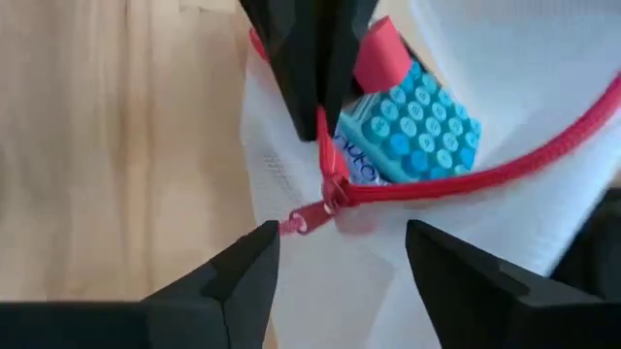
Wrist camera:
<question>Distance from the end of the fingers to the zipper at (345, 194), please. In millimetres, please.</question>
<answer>13 millimetres</answer>
